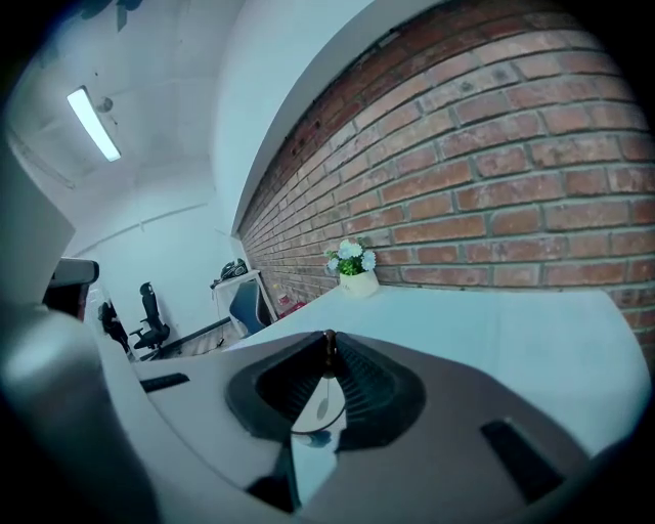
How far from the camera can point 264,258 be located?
61.23 inches

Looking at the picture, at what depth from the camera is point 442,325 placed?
10.05 inches

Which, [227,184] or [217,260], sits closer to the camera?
[227,184]

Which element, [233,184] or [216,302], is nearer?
[233,184]

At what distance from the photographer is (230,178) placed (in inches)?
44.91

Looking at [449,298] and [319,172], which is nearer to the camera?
[449,298]

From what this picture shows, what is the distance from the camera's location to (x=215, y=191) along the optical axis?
92.84 inches

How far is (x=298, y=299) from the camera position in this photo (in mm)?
1170

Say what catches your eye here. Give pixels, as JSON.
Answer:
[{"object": "thin spoon", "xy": [322, 406]}]

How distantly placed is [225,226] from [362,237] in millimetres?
2792

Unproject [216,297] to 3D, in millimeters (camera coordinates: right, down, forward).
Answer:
(-1991, 679, 2347)

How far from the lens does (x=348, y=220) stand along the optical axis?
0.523m

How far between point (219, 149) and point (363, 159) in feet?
5.987

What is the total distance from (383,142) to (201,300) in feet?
10.436

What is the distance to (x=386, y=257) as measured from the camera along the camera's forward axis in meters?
0.456

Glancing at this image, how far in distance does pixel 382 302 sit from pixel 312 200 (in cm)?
48.4

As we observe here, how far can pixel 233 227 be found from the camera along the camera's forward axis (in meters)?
1.931

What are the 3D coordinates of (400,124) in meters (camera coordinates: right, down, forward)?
(0.172, -0.324, 0.282)
